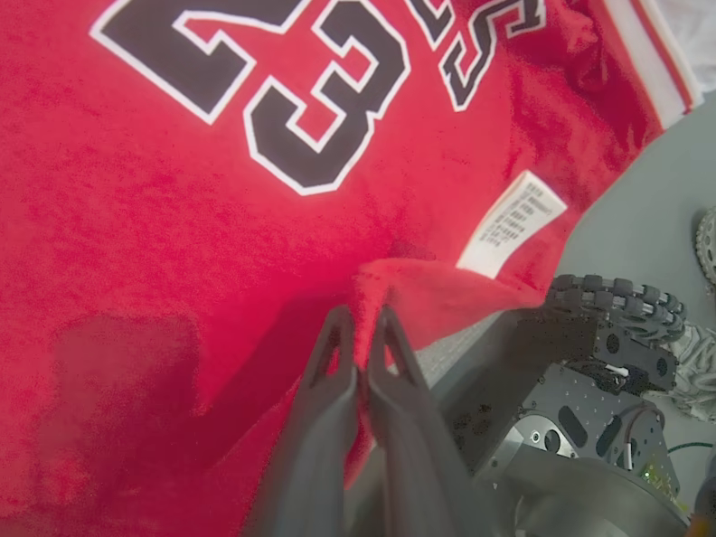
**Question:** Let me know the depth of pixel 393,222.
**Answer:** 18.2 centimetres.

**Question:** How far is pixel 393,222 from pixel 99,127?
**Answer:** 10.5 centimetres.

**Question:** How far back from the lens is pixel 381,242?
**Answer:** 17.9 centimetres.

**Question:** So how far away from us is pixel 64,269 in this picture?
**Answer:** 12.7 centimetres.

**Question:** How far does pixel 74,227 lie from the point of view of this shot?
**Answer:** 12.8 centimetres.

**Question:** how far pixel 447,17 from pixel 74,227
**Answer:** 16.2 centimetres.

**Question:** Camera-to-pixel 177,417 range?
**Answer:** 14.4 centimetres.

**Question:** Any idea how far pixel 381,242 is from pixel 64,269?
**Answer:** 10.6 centimetres.

